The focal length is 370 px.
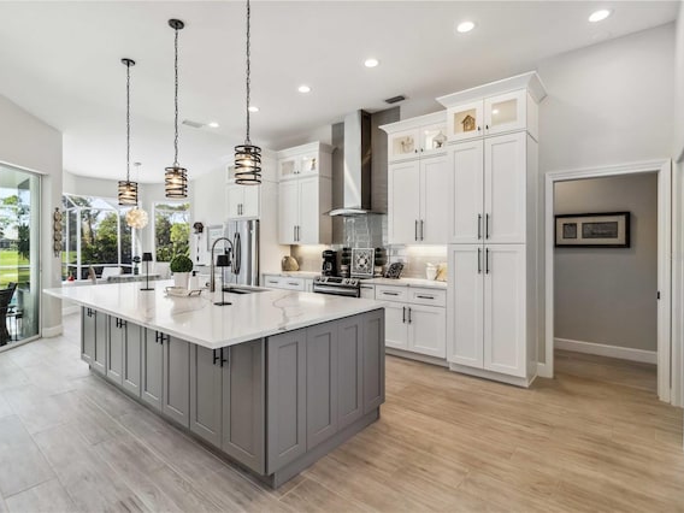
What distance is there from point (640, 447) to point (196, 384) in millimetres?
3005

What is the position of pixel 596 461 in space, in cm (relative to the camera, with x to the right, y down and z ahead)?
(160, 129, 239)

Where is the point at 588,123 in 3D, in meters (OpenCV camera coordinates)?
(2.40, -1.30, 3.70)

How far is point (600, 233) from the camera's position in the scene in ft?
15.6

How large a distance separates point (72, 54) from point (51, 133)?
260 centimetres

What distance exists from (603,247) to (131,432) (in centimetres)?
543

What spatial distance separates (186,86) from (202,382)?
3.55 m

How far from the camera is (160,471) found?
7.12ft

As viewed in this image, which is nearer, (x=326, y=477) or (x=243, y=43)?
(x=326, y=477)

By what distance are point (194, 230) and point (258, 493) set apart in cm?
810

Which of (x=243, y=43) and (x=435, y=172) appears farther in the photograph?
(x=435, y=172)

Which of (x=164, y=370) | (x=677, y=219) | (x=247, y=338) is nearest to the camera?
(x=247, y=338)

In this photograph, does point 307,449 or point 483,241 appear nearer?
point 307,449

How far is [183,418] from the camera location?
2.49 meters

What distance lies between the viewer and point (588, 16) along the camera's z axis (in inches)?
125

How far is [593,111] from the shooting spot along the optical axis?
3679 mm

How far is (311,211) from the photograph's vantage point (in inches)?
223

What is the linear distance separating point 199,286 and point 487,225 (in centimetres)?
295

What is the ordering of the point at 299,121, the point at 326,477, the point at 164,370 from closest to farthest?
the point at 326,477
the point at 164,370
the point at 299,121

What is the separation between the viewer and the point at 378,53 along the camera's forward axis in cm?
368

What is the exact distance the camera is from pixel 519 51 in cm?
373

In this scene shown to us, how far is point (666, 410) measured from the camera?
3162 mm

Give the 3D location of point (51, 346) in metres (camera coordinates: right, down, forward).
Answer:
(-3.99, 1.23, 4.88)
